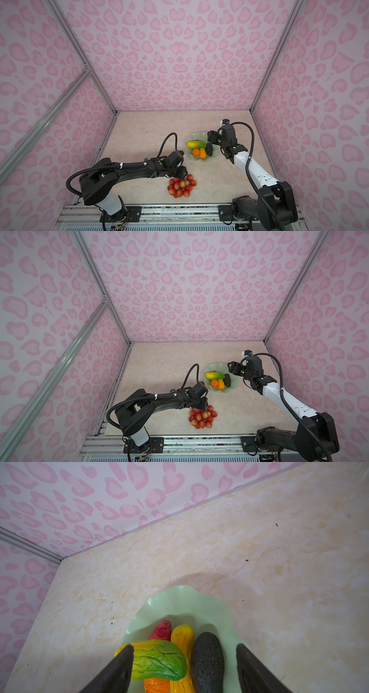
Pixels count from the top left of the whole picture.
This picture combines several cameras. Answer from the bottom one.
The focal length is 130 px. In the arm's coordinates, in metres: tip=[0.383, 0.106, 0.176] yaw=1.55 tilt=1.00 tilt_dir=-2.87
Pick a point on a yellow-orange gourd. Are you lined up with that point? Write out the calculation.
Yellow-orange gourd: pixel (182, 636)
Where the gripper would land if lowered straight down: (216, 649)
Offset right in the picture ≈ -0.053 m
Offset up in the picture ≈ 0.020 m
Picture right, in the arm's axes = (cos(yaw), sin(yaw)) = (cos(1.55), sin(1.55)) = (0.021, 1.000)
Picture up, in the arm's axes = (-sin(yaw), cos(yaw)) = (-1.000, 0.021)
Move = offset right × picture right + offset up × picture up = -0.053 × (0.021, 1.000) + 0.020 × (-1.000, 0.021) = (-0.021, -0.053) m
Target = tip + move = (0.383, 0.106) + (-0.021, -0.053) = (0.362, 0.053) m
Distance to move = √((-0.021)² + (-0.053)²) = 0.057 m
Lined up (within 0.02 m)? 0.057 ≥ 0.02, so no
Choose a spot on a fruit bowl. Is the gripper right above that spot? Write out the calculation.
Fruit bowl: pixel (180, 600)
Where the gripper would land if lowered straight down: (216, 649)
Offset right in the picture ≈ -0.058 m
Offset up in the picture ≈ 0.079 m
Picture right, in the arm's axes = (cos(yaw), sin(yaw)) = (cos(1.55), sin(1.55)) = (0.021, 1.000)
Picture up, in the arm's axes = (-sin(yaw), cos(yaw)) = (-1.000, 0.021)
Move = offset right × picture right + offset up × picture up = -0.058 × (0.021, 1.000) + 0.079 × (-1.000, 0.021) = (-0.080, -0.056) m
Target = tip + move = (0.383, 0.106) + (-0.080, -0.056) = (0.303, 0.050) m
Distance to move = √((-0.080)² + (-0.056)²) = 0.098 m
Lined up (within 0.02 m)? 0.098 ≥ 0.02, so no
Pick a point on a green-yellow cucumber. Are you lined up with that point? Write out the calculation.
Green-yellow cucumber: pixel (157, 660)
Where the gripper would land if lowered straight down: (216, 649)
Offset right in the picture ≈ -0.072 m
Offset up in the picture ≈ -0.010 m
Picture right, in the arm's axes = (cos(yaw), sin(yaw)) = (cos(1.55), sin(1.55)) = (0.021, 1.000)
Picture up, in the arm's axes = (-sin(yaw), cos(yaw)) = (-1.000, 0.021)
Move = offset right × picture right + offset up × picture up = -0.072 × (0.021, 1.000) + (-0.010) × (-1.000, 0.021) = (0.008, -0.072) m
Target = tip + move = (0.383, 0.106) + (0.008, -0.072) = (0.391, 0.034) m
Distance to move = √(0.008² + (-0.072)²) = 0.072 m
Lined up (within 0.02 m)? 0.072 ≥ 0.02, so no
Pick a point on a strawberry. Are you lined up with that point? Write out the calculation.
Strawberry: pixel (162, 630)
Where the gripper would land if lowered straight down: (216, 649)
Offset right in the picture ≈ -0.093 m
Offset up in the picture ≈ 0.030 m
Picture right, in the arm's axes = (cos(yaw), sin(yaw)) = (cos(1.55), sin(1.55)) = (0.021, 1.000)
Picture up, in the arm's axes = (-sin(yaw), cos(yaw)) = (-1.000, 0.021)
Move = offset right × picture right + offset up × picture up = -0.093 × (0.021, 1.000) + 0.030 × (-1.000, 0.021) = (-0.032, -0.092) m
Target = tip + move = (0.383, 0.106) + (-0.032, -0.092) = (0.351, 0.014) m
Distance to move = √((-0.032)² + (-0.092)²) = 0.097 m
Lined up (within 0.02 m)? 0.097 ≥ 0.02, so no
